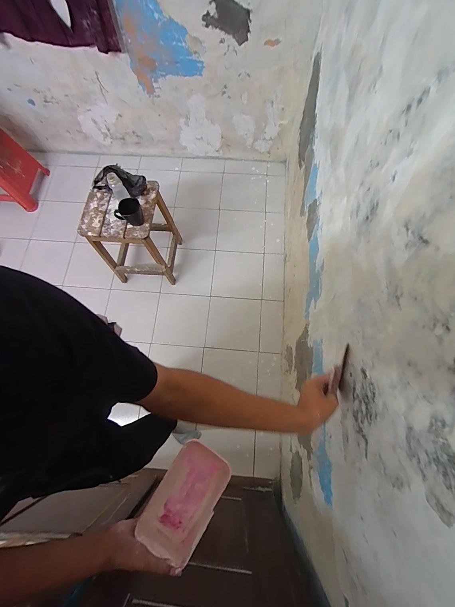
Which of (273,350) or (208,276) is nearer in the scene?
(273,350)

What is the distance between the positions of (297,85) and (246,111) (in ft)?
0.99

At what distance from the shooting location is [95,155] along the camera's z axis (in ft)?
6.07

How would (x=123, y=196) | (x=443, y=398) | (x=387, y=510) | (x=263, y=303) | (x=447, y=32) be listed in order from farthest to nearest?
1. (x=263, y=303)
2. (x=123, y=196)
3. (x=387, y=510)
4. (x=447, y=32)
5. (x=443, y=398)

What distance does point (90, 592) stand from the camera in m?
0.53

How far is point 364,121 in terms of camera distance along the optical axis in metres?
0.56

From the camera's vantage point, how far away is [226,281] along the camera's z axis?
155.3cm

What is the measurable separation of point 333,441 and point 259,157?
1.75 m

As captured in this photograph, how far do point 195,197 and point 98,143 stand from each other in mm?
780

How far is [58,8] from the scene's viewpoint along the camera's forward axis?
1126 mm

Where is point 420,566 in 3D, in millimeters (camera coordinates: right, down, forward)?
(247, 337, 329)

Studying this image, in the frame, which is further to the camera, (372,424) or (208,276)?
(208,276)

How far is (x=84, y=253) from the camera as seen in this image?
1.61 metres

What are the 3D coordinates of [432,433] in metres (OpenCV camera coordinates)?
(0.254, 0.162, 0.318)

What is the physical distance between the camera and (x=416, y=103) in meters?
0.39

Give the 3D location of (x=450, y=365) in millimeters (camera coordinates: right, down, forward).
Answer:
(257, 71, 295)

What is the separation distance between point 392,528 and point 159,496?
40.9 centimetres

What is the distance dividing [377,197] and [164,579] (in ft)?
3.03

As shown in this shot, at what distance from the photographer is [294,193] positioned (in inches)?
51.24

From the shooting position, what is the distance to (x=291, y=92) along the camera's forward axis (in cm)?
138.2

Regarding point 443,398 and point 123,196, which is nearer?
point 443,398

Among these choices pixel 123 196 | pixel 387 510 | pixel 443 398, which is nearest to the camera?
pixel 443 398

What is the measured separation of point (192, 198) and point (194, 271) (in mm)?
540
